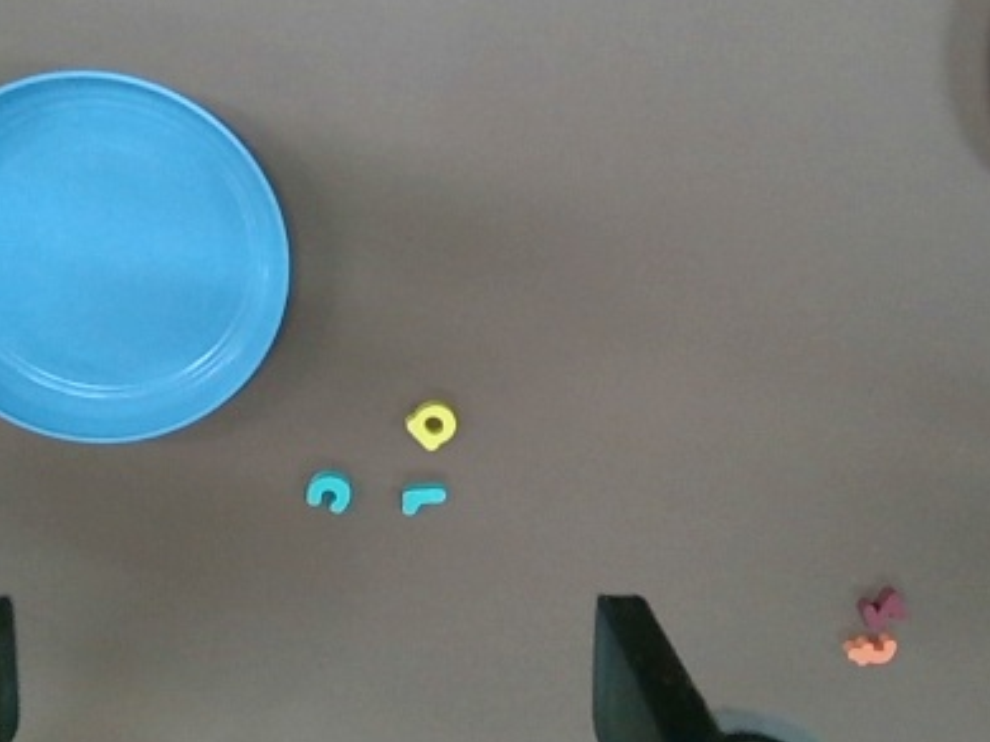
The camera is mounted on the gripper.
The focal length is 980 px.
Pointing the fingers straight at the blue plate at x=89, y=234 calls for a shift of 14 centimeters left and 4 centimeters up.
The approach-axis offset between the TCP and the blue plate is 36 centimeters.
